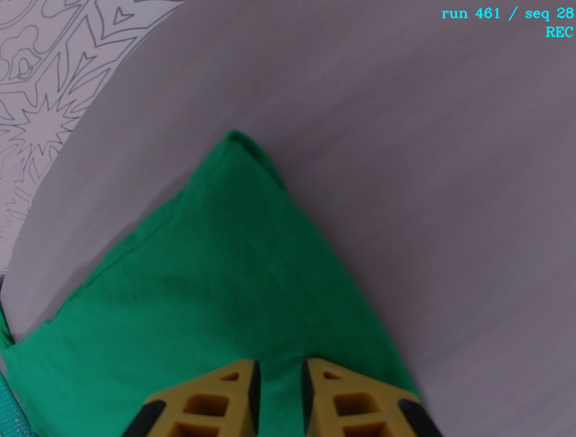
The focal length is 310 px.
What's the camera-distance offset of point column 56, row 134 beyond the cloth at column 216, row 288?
~0.031 meters.
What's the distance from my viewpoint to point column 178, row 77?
~0.098 meters.
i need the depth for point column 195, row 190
~0.095 meters.
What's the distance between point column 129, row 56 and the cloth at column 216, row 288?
~0.108 meters.
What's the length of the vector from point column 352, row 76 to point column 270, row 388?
~0.107 meters.
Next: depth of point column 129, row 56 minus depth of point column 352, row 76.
~0.026 meters.
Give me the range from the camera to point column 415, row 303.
~0.081 meters.
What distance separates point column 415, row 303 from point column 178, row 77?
~0.112 meters.
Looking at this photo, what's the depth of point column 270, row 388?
~0.096 meters.
